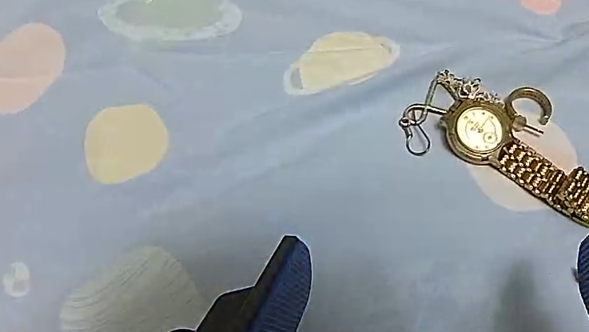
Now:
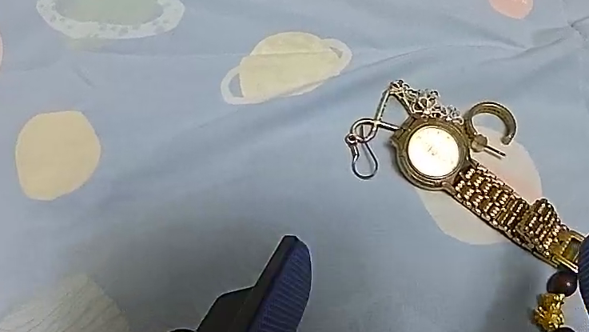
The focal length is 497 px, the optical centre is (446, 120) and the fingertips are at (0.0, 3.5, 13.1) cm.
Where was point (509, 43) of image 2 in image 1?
[541, 36]
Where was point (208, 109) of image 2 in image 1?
[271, 99]
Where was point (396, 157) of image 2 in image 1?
[446, 136]
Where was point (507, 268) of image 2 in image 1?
[549, 232]
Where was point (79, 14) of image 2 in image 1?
[141, 20]
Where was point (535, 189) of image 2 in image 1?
[572, 161]
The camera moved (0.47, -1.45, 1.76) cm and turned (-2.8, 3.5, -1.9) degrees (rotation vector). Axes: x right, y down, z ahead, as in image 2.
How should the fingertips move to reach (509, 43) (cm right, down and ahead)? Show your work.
Match in image 1: (541, 36)
Lens distortion: small
With the camera's turn undone = (541, 36) rotated by (2.8, -3.5, 1.9) degrees = (514, 14)
Parallax in y = 14 − 43 = -29 px
Pixels from centre = 14 − 120 = -106 px
Depth = (focal length × move down − pixels from centre × move ahead) ÷ parallax = (497 × (-1.45) − (-106) × 1.76) ÷ (-29) = (-720.65 − (-186.56)) ÷ (-29) = -534.09 ÷ (-29) = 18.4 cm
Right of the camera = (x − centre x) × depth ÷ focal length = (509 − 446) × 18.4 ÷ 497 = 2.3 cm
Down from the camera = (y − centre y) × depth ÷ focal length = (43 − 120) × 18.4 ÷ 497 = -2.9 cm
From the fingertips = (right, down, depth) − fingertips = (2.3, -2.9, 18.4) − (0.0, 3.5, 13.1) = (2.3, -6.4, 5.3) cm
Would the fingertips close on that exact spot? no
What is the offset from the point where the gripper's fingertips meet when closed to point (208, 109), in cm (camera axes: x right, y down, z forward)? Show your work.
Match in image 1: (271, 99)
Lens distortion: significant, but it mostly cancels in the depth
With the camera's turn undone = (271, 99) rotated by (2.8, -3.5, 1.9) degrees = (237, 67)
Parallax in y = 67 − 109 = -42 px
Pixels from centre = 67 − 120 = -53 px
Depth = (focal length × move down − pixels from centre × move ahead) ÷ parallax = (497 × (-1.45) − (-53) × 1.76) ÷ (-42) = (-720.65 − (-93.28)) ÷ (-42) = -627.37 ÷ (-42) = 14.9 cm
Right of the camera ≈ -7.7 cm
Down from the camera ≈ -0.4 cm
From the fingertips = (right, down, depth) − fingertips = (-7.7, -0.4, 14.9) − (0.0, 3.5, 13.1) = (-7.7, -3.9, 1.8) cm
Would the fingertips close on that exact spot? no
